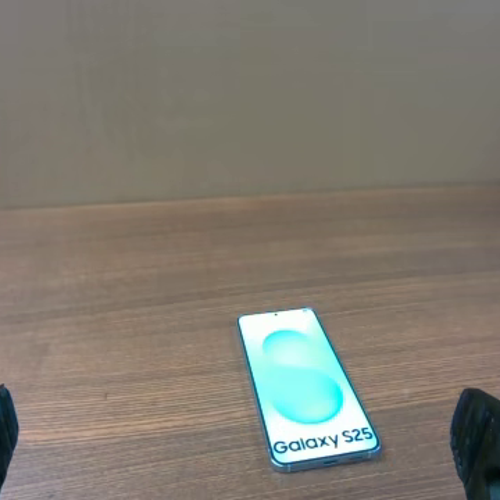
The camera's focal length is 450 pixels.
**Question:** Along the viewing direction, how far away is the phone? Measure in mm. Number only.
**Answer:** 290

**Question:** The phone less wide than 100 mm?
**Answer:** Yep.

